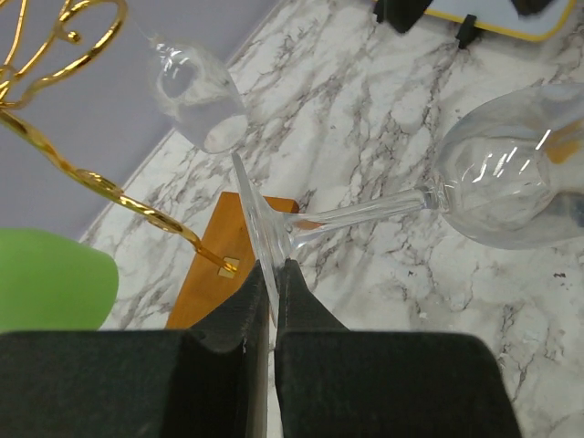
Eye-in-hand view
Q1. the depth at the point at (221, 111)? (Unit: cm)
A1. Somewhere near 31.3 centimeters.

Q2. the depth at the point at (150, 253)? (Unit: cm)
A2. Somewhere near 54.9 centimeters.

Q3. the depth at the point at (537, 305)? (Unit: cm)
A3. Somewhere near 33.5 centimeters.

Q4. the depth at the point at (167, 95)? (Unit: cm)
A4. Somewhere near 28.3 centimeters.

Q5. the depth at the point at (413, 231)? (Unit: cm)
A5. Somewhere near 41.0 centimeters.

